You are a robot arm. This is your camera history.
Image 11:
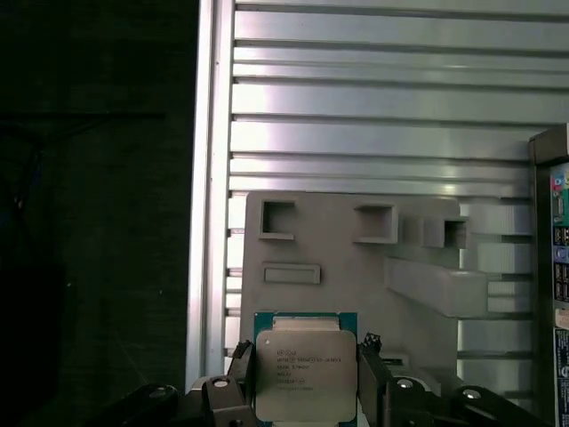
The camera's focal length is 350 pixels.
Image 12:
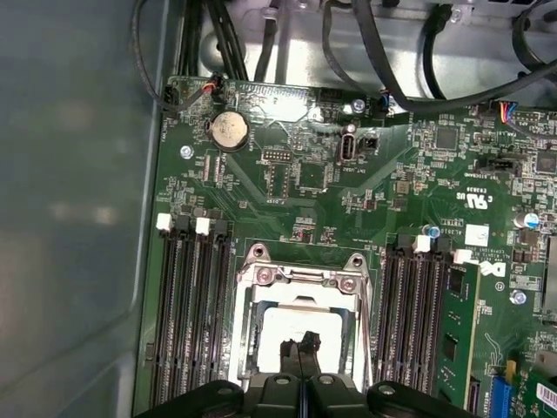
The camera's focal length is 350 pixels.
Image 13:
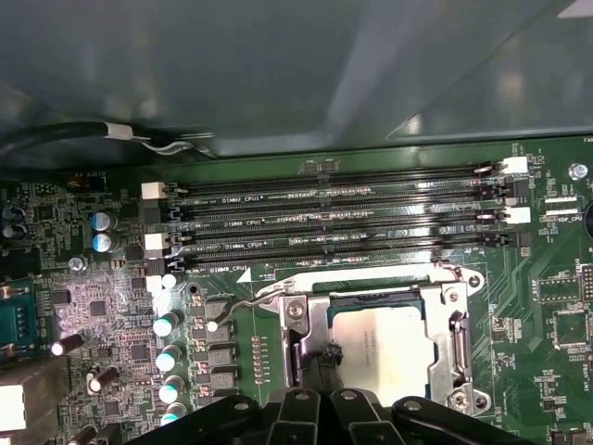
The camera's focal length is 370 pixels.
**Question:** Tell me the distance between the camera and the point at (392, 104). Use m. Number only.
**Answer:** 0.111

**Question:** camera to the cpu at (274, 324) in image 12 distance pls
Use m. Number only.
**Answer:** 0.189

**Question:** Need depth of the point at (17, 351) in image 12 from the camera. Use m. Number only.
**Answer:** 0.106

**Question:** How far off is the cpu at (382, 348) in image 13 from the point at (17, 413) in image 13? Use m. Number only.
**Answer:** 0.144

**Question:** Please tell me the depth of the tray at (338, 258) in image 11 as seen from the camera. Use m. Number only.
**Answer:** 0.353

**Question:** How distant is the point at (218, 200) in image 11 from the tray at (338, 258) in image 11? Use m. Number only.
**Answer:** 0.135

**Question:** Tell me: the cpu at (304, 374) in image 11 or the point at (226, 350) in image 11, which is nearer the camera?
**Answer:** cpu at (304, 374) in image 11

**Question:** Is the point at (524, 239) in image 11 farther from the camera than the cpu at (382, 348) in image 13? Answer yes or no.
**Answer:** yes

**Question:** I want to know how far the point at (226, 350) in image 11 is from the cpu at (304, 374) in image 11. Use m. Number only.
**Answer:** 0.227

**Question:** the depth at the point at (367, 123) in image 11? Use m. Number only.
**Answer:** 0.367

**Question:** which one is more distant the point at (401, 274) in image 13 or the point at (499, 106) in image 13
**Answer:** point at (401, 274) in image 13

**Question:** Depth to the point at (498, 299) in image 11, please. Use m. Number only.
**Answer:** 0.360

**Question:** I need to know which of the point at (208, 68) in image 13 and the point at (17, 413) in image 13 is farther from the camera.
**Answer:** point at (17, 413) in image 13

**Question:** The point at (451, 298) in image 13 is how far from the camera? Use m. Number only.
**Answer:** 0.162

